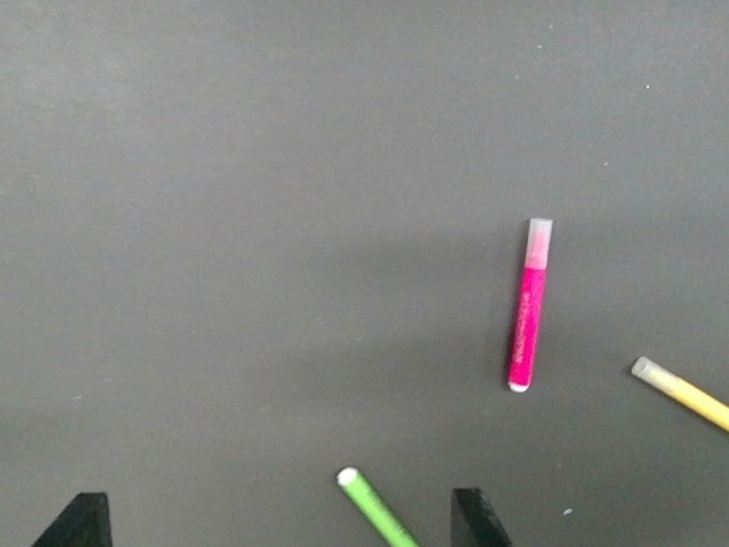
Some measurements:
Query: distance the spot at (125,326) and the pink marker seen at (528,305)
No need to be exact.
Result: 30 centimeters
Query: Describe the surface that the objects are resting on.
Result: The objects are on a plain, dark grey surface with a few tiny white specks.
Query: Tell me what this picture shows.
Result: A pink marker, a partly visible yellow marker and a partly visible green one lie on a grey surface, with two dark gripper tips at the bottom edge.
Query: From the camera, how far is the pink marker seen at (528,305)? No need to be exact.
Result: 47 centimeters
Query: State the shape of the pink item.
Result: A long, thin cylinder
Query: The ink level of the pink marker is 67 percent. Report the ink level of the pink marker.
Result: 67 percent
